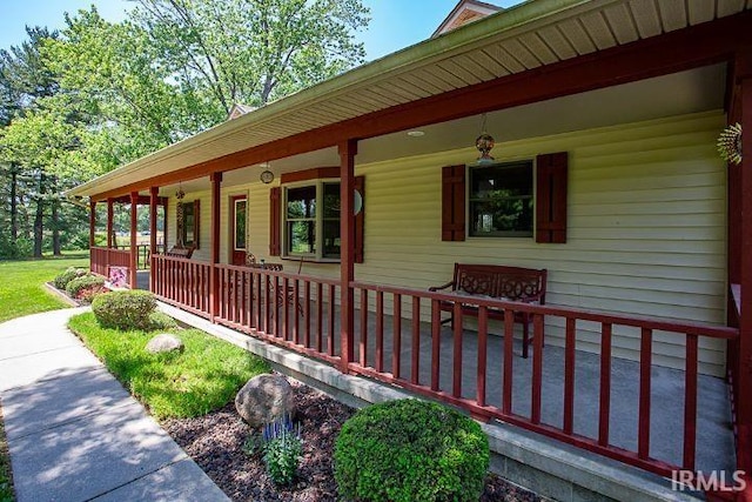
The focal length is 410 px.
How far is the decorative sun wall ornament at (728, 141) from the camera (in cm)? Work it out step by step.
Edges: (736, 122), (735, 165)
Physical span ≈ 23.0 cm
Span in pixels = √((736 - 735)² + (165 - 122)²) = 43 px
Distance = focal length × physical span / span in pixels = 410 × 23.0 / 43 = 219.3 cm
